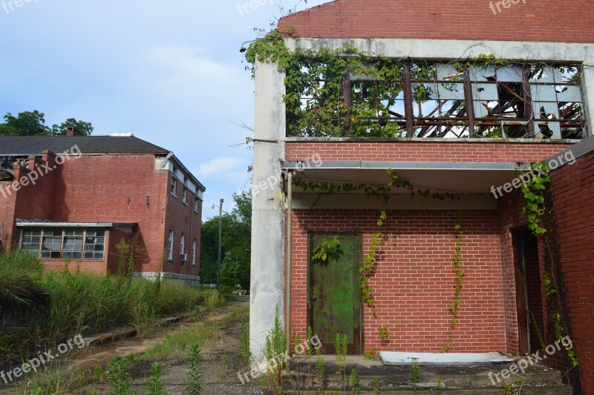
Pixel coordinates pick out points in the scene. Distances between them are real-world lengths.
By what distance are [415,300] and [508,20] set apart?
581 centimetres

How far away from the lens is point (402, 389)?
6.06 metres

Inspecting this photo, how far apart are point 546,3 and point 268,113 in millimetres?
6073

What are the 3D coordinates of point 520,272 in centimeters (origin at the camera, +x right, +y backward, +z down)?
(383, -759, 128)

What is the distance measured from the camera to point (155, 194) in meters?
22.7

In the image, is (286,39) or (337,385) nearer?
(337,385)

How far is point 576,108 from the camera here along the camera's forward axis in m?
8.71

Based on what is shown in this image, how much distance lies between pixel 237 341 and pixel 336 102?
235 inches

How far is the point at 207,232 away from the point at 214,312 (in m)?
34.5

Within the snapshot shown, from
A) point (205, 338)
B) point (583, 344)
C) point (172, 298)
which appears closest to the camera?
point (583, 344)

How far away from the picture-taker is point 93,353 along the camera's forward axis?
902cm

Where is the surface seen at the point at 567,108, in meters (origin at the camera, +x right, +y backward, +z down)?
(5.42, -8.87, -1.79)

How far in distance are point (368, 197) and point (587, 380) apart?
13.6 ft

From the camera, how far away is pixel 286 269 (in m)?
7.45

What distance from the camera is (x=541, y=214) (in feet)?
22.0

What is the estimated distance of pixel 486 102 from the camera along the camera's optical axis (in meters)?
8.55

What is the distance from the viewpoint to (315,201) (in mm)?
8008

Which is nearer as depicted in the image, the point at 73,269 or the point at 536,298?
the point at 536,298

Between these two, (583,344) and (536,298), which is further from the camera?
(536,298)

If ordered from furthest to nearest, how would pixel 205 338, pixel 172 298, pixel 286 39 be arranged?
1. pixel 172 298
2. pixel 205 338
3. pixel 286 39

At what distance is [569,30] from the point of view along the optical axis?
348 inches

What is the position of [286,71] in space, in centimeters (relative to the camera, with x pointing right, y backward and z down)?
(-20, -834, -237)

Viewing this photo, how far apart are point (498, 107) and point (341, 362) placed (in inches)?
223
